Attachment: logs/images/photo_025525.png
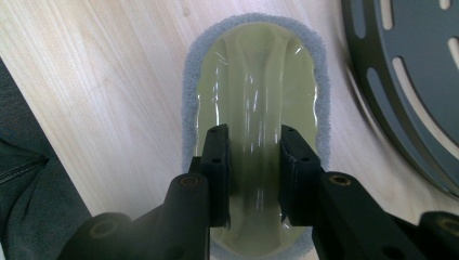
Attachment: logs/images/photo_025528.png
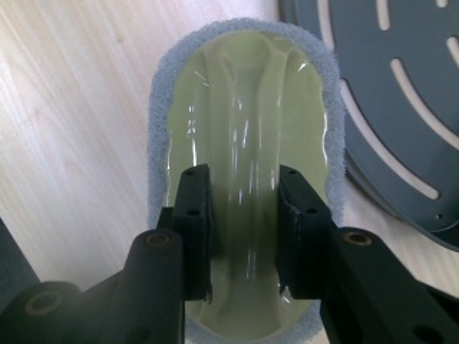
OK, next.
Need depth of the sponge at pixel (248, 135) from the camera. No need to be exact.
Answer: about 9cm
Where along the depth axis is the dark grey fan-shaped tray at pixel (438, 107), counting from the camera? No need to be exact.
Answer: about 23cm
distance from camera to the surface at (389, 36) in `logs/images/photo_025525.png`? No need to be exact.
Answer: about 17cm
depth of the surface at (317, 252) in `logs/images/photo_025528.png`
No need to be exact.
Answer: about 8cm
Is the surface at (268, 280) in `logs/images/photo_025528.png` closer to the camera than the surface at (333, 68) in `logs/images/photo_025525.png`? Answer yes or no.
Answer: yes
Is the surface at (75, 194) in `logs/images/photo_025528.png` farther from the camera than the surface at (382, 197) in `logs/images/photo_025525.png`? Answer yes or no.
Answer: yes
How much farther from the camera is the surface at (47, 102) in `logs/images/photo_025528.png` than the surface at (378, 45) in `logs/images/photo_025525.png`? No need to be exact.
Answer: 8cm
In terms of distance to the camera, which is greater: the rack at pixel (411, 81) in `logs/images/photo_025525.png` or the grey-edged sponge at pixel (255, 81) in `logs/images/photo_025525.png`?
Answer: the rack
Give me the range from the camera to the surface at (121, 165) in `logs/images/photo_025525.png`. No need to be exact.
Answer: about 20cm
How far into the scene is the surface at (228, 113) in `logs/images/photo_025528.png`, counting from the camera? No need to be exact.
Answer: about 9cm
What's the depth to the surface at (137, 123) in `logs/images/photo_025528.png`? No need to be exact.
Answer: about 23cm
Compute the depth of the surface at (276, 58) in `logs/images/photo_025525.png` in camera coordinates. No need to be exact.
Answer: about 9cm
